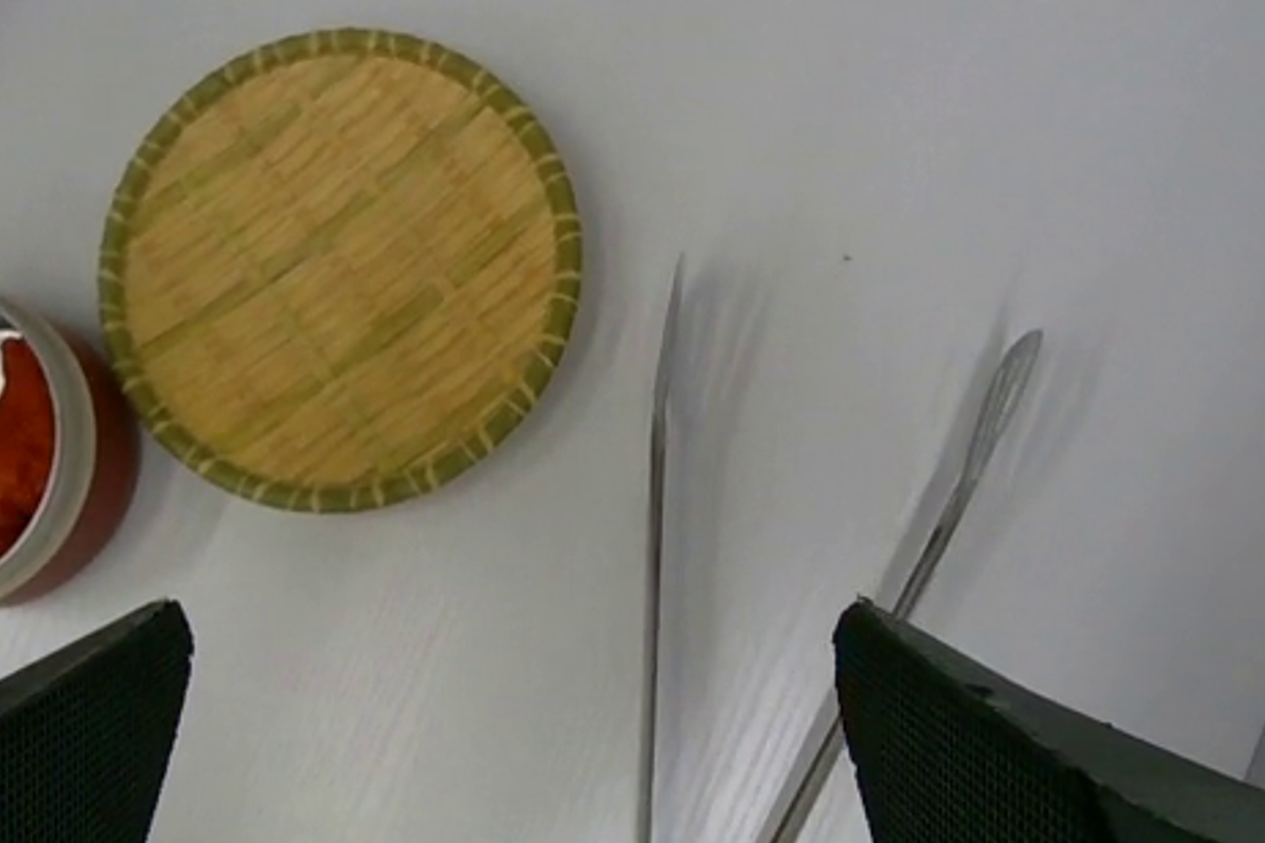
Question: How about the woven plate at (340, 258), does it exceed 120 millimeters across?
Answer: yes

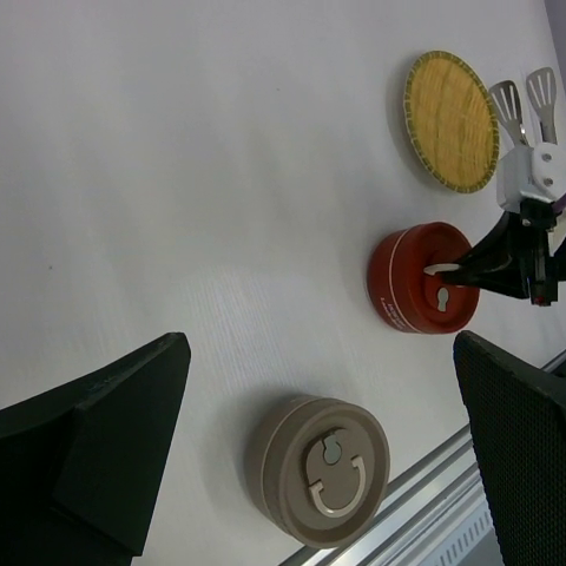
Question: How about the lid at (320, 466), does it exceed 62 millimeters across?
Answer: yes

